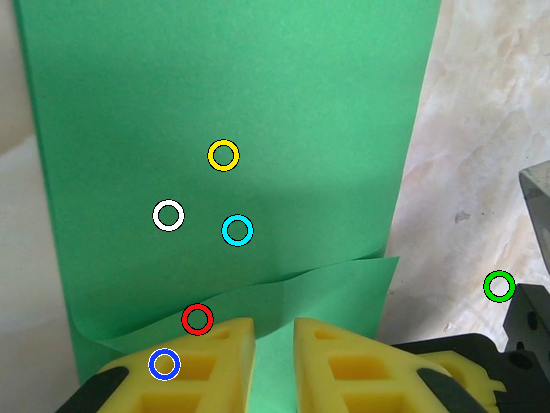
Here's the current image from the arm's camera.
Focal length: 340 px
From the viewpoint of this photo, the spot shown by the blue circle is 2.7 inches away.
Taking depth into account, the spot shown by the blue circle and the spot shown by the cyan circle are 1.3 inches apart.
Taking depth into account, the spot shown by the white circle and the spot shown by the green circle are 8.9 inches apart.
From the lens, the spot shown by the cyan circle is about 3.2 inches away.
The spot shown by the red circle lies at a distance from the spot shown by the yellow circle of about 1.6 inches.
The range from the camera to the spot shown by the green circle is 8.4 inches.
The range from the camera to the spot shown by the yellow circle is 2.9 inches.
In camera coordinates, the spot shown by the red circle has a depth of 3.2 inches.
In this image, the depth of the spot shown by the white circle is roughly 2.7 inches.
